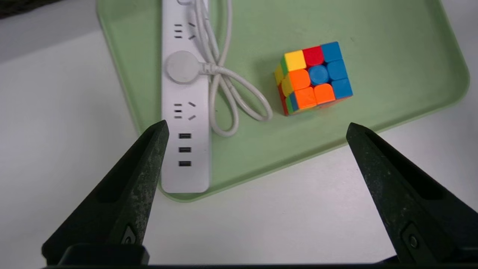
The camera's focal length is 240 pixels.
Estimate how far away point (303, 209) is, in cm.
27.8
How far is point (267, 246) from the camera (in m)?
0.27
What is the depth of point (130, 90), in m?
0.28
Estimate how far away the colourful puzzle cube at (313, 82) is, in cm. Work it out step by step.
Physical size ≈ 5.7 cm
Edge pixels: (305, 49), (319, 106)
Size in the image = √((319 - 305)² + (106 - 49)²) = 59 px
Depth = focal length · physical size / size in the image = 240 · 5.7 / 59 = 23.2 cm
